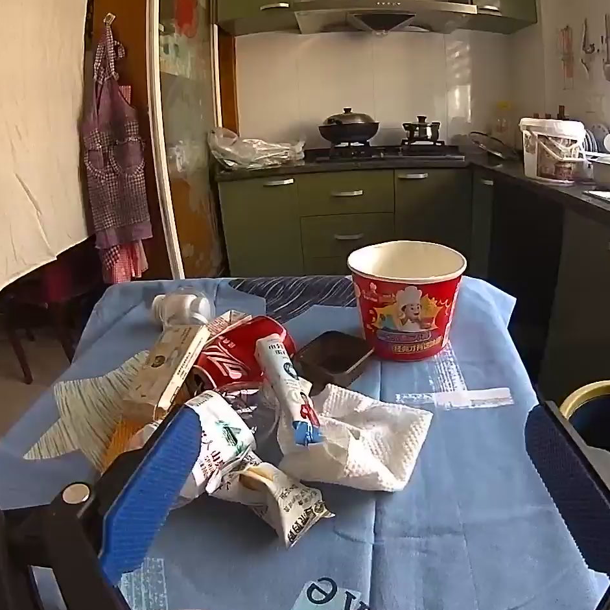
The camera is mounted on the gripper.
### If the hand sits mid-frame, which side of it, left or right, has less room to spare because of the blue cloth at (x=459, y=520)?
right

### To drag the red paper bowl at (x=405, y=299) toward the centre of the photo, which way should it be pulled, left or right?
left

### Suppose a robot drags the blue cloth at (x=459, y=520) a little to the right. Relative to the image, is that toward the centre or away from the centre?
away from the centre

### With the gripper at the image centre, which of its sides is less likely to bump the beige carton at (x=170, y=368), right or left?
right

